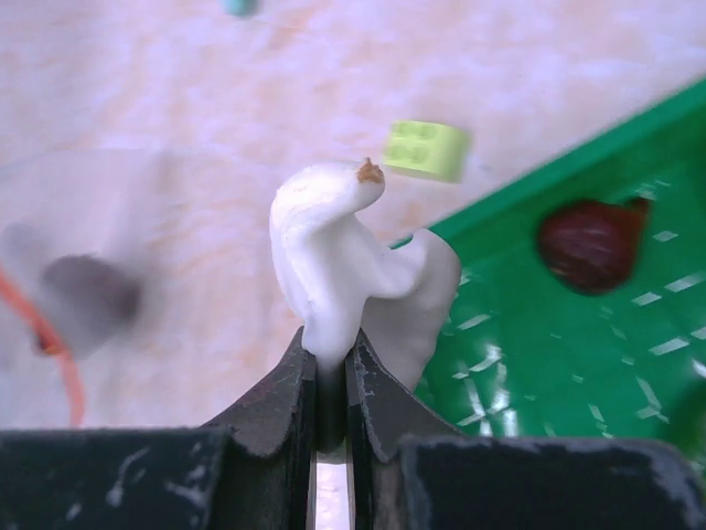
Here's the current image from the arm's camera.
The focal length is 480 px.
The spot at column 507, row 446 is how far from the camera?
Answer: It's 3.4 cm away.
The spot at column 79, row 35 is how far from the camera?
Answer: It's 56.0 cm away.
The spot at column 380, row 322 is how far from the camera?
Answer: It's 14.2 cm away.
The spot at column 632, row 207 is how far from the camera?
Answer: It's 24.6 cm away.
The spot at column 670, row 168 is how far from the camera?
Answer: It's 24.9 cm away.
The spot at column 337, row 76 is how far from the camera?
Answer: It's 37.1 cm away.
